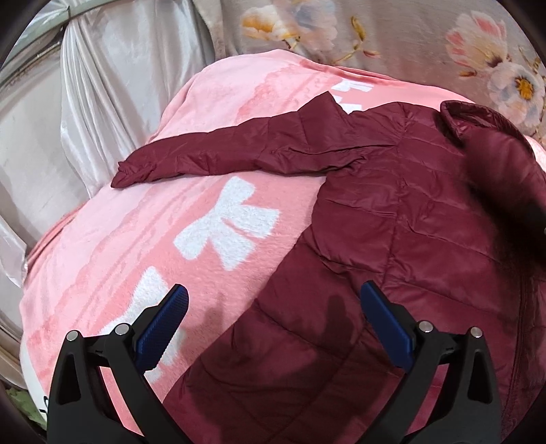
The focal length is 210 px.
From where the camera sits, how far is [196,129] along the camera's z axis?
386 mm

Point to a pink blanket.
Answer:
[103,259]

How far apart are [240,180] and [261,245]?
0.10 m

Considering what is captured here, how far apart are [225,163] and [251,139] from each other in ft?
0.19

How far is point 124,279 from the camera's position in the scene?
18.9cm

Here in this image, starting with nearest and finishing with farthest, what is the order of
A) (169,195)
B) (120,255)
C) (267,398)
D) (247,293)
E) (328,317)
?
(267,398) → (328,317) → (247,293) → (120,255) → (169,195)

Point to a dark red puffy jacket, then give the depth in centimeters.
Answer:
(392, 211), 16.8 centimeters

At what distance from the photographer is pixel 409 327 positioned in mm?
63

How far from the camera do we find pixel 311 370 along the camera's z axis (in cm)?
10.1

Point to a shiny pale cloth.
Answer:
[112,78]

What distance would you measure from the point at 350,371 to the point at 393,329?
0.05m

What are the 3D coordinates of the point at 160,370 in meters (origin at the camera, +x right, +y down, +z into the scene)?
(-0.094, 0.125, 0.124)

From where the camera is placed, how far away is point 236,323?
129mm

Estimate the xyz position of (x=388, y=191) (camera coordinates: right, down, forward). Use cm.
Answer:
(11.3, -3.0, 18.3)

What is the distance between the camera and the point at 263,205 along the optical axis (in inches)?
8.81

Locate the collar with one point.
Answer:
(471,119)

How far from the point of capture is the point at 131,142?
1.316 ft

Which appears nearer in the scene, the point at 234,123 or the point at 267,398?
the point at 267,398

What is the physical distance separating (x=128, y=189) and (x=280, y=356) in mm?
358

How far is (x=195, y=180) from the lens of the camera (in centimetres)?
27.7

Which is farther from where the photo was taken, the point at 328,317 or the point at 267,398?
the point at 328,317
